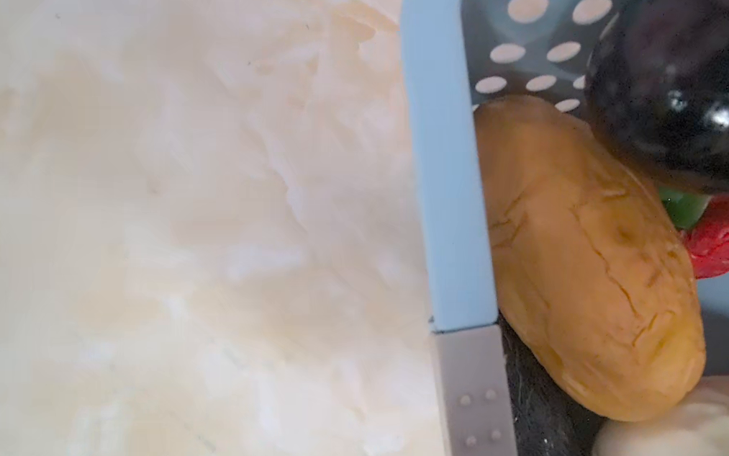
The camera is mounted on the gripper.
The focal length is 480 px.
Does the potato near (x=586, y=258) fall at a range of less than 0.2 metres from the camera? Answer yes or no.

Yes.

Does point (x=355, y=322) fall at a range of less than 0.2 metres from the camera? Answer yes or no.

Yes.

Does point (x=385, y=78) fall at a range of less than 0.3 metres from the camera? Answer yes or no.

Yes.

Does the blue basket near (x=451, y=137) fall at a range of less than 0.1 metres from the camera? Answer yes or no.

Yes.

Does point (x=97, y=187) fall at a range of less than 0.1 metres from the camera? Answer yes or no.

No.

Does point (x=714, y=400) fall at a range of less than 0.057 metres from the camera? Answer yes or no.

No.

